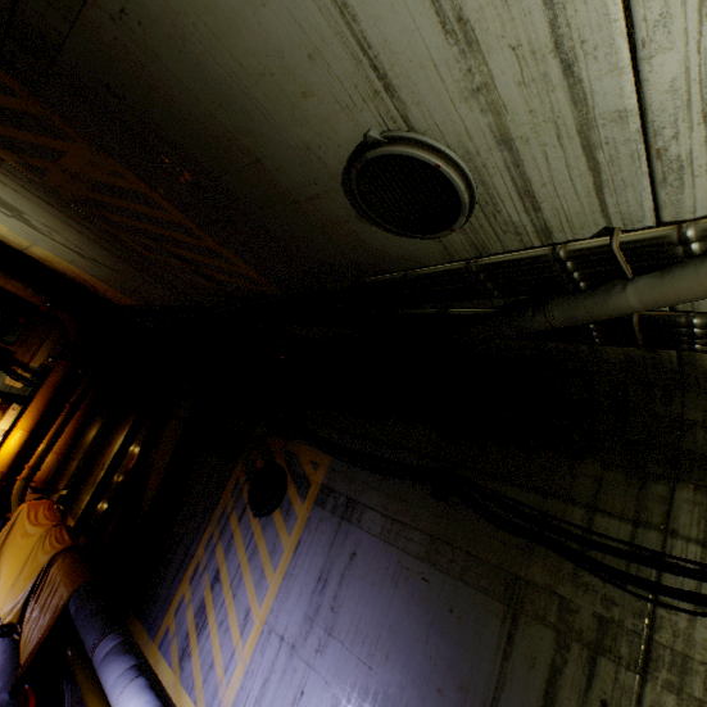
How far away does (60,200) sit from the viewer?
5243 millimetres

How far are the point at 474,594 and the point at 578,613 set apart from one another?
3.06ft

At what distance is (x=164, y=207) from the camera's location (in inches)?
167

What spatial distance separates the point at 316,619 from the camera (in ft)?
16.7

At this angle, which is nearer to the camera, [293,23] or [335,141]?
[293,23]

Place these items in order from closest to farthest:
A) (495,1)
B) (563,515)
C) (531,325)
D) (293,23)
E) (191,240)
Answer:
1. (495,1)
2. (293,23)
3. (531,325)
4. (563,515)
5. (191,240)

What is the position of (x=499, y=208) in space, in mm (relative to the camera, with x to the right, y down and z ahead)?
(881, -877, 2479)

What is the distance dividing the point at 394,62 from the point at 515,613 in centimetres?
450

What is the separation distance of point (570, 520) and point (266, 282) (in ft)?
13.7

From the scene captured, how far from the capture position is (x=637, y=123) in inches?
68.7

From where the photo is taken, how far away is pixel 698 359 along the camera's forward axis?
10.2 ft

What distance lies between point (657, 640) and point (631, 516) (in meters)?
0.92

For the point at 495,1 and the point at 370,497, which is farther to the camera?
the point at 370,497

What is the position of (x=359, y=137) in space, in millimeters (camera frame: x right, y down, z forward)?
(36, -1264, 2386)

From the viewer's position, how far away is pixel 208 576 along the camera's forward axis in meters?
6.49

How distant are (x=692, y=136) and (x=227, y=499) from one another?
729 cm

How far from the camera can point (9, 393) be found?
961cm

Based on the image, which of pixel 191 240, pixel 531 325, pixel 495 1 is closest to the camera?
pixel 495 1

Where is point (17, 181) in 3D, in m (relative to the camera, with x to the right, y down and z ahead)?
(-4.35, -2.23, 5.22)

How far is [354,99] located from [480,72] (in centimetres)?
67

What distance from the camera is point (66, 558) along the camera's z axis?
276 inches

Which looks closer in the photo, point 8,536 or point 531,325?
point 531,325

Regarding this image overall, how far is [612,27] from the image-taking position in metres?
1.47
